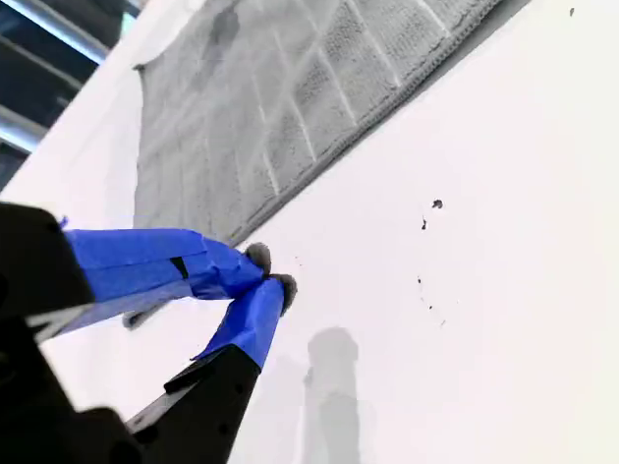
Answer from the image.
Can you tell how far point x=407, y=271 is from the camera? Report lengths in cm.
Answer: approx. 15.3 cm
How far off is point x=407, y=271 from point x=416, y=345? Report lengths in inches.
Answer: approx. 1.0 in
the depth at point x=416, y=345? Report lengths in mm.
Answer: approx. 138 mm
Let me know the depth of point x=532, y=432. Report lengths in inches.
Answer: approx. 4.3 in
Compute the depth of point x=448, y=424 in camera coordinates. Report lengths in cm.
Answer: approx. 12.3 cm
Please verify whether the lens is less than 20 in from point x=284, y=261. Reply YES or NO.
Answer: YES
